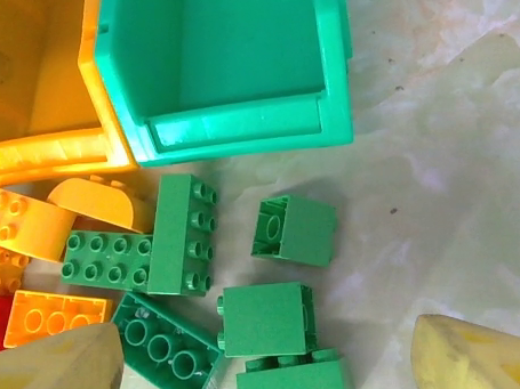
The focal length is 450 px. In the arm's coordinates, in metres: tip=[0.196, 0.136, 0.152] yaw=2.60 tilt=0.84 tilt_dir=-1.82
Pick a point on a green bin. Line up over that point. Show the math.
Green bin: pixel (232, 127)
Where the gripper would land: (357, 334)
Error right in the picture ≈ -0.050 m
Error up in the picture ≈ 0.104 m
Picture right, in the arm's axes = (cos(yaw), sin(yaw)) = (cos(2.60), sin(2.60)) = (-0.857, 0.516)
Picture up, in the arm's axes = (-sin(yaw), cos(yaw)) = (-0.516, -0.857)
Move = error right × picture right + error up × picture up = -0.050 × (-0.857, 0.516) + 0.104 × (-0.516, -0.857) = (-0.011, -0.115) m
Goal = tip + move = (0.196, 0.136) + (-0.011, -0.115) = (0.185, 0.021) m
Length of the move = √((-0.011)² + (-0.115)²) = 0.116 m
Lined up before the move (within 0.02 m)? 0.116 ≥ 0.02, so no
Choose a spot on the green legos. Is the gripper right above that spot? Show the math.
Green legos: pixel (295, 229)
Where the gripper would land: (357, 334)
Error right in the picture ≈ -0.021 m
Error up in the picture ≈ 0.049 m
Picture right, in the arm's axes = (cos(yaw), sin(yaw)) = (cos(2.60), sin(2.60)) = (-0.857, 0.516)
Picture up, in the arm's axes = (-sin(yaw), cos(yaw)) = (-0.516, -0.857)
Move = error right × picture right + error up × picture up = -0.021 × (-0.857, 0.516) + 0.049 × (-0.516, -0.857) = (-0.007, -0.053) m
Goal = tip + move = (0.196, 0.136) + (-0.007, -0.053) = (0.189, 0.083) m
Length of the move = √((-0.007)² + (-0.053)²) = 0.053 m
Lined up (within 0.02 m)? 0.053 ≥ 0.02, so no
